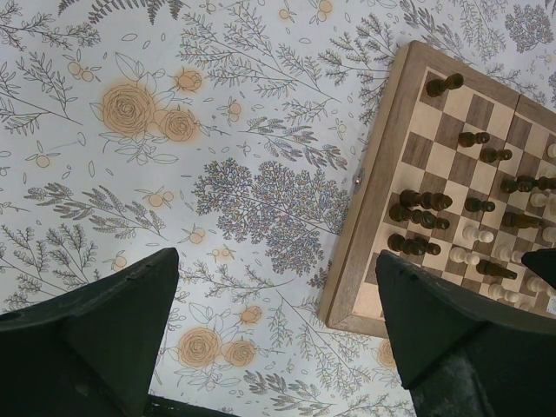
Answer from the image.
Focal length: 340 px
Toward the pale pawn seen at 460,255, the board seen at 413,152 must move in the image in this vertical direction: down.
Taking the pale pawn as reference, the floral cloth seen at 201,128 appears on the left side in the photo.
With the floral cloth seen at 201,128 as the reference, the board seen at 413,152 lies to the right in the picture.
Considering only the image's vertical axis, the way the floral cloth seen at 201,128 lies from the pale pawn is up.
